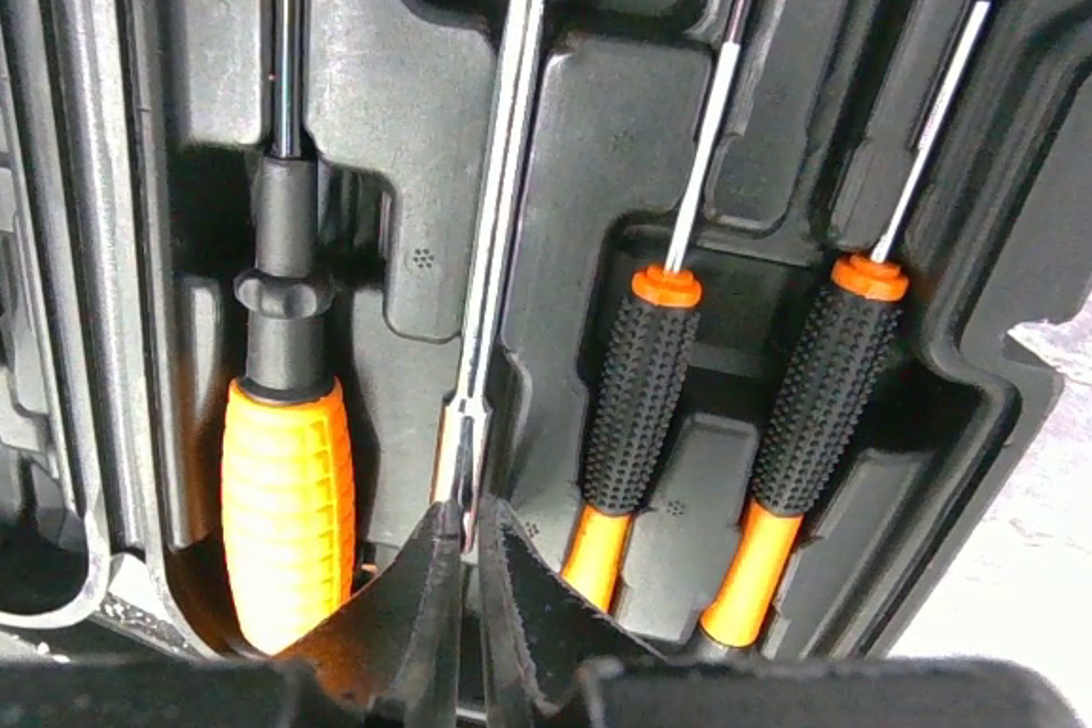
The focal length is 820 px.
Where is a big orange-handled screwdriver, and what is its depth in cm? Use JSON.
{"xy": [850, 324], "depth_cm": 12.5}
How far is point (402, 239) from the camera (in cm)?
13.3
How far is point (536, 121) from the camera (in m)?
0.12
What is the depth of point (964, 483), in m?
0.13
